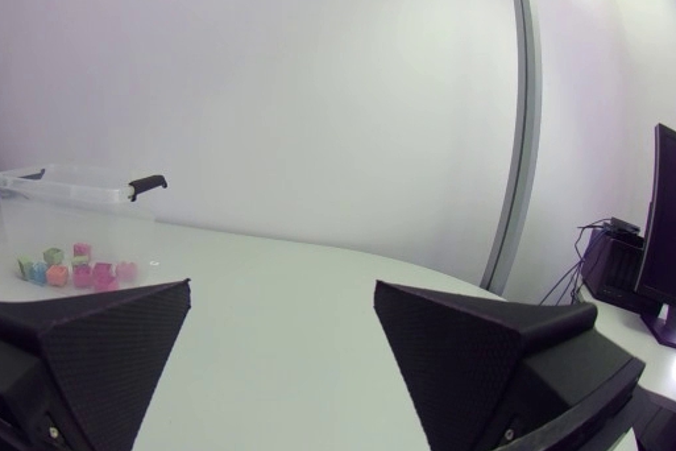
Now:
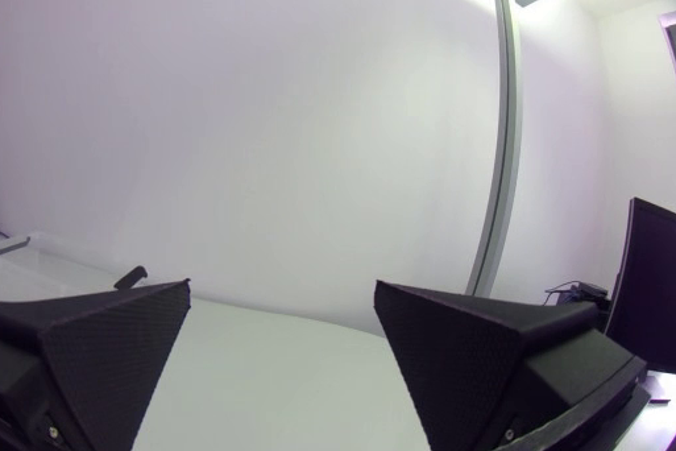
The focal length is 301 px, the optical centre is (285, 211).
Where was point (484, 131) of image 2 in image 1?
[504, 56]
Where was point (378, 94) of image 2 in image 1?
[394, 17]
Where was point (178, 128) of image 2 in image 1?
[195, 60]
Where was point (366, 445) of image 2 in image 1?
hidden
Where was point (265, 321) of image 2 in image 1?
[294, 248]
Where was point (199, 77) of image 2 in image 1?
[213, 11]
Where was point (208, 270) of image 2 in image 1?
[233, 201]
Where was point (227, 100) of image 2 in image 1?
[242, 29]
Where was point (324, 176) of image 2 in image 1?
[347, 95]
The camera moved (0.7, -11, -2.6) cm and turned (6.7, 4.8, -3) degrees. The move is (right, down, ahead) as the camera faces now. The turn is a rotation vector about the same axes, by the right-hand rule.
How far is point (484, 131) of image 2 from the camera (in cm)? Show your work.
Match in image 1: (504, 56)
Lens distortion: too large to triangulate
Depth ~ 80.4 cm
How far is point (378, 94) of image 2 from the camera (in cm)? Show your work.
Match in image 1: (394, 17)
Lens distortion: too large to triangulate
Depth ~ 77.2 cm
